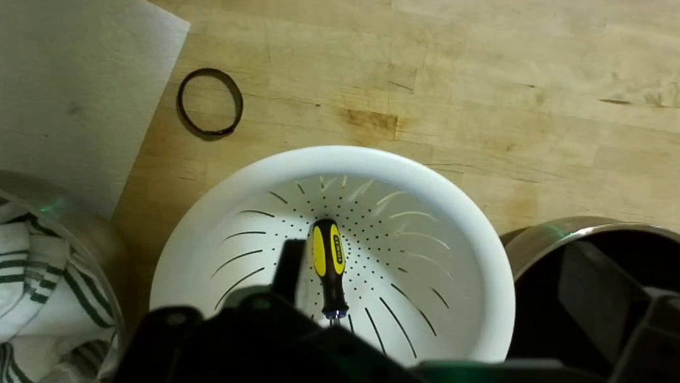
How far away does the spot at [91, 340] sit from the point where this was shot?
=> 0.433m.
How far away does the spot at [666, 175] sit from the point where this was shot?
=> 0.475m.
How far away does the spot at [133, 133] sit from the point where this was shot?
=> 0.442m.
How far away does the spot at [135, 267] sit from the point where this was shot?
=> 0.472m.
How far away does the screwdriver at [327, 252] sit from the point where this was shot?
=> 0.442m.
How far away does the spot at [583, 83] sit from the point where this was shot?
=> 0.452m.
